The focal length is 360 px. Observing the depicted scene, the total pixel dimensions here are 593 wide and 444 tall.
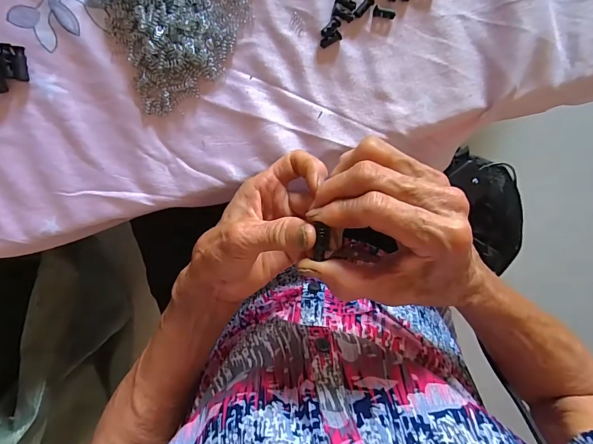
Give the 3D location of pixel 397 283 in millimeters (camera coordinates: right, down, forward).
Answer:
(58, 35, 219)

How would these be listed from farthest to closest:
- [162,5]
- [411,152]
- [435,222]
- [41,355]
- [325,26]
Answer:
[41,355], [411,152], [325,26], [162,5], [435,222]

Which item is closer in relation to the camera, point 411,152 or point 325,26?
point 325,26

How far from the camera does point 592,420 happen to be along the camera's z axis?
0.31 m

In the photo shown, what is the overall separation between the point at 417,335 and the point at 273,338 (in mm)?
130

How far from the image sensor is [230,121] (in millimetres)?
283

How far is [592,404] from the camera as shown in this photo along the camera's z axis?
1.055 feet

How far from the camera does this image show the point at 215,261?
0.25 metres

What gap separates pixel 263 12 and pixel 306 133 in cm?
9.9

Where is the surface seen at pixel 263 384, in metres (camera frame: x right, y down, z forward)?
(-0.026, 0.124, 0.283)

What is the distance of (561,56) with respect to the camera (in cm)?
30.4

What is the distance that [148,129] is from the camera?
275 mm

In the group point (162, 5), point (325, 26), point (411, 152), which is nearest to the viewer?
point (162, 5)

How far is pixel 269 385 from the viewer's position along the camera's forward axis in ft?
0.93

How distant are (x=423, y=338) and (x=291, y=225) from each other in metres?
0.19

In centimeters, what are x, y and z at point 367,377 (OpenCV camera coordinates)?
(5.1, 11.3, 27.7)

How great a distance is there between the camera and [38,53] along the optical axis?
0.832ft

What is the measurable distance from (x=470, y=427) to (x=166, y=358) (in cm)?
22.6

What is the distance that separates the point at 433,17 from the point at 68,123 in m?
0.30

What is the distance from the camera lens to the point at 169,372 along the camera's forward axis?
302 millimetres

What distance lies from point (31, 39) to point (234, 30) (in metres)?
0.15

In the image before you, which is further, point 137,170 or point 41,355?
point 41,355

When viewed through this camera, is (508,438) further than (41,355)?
No
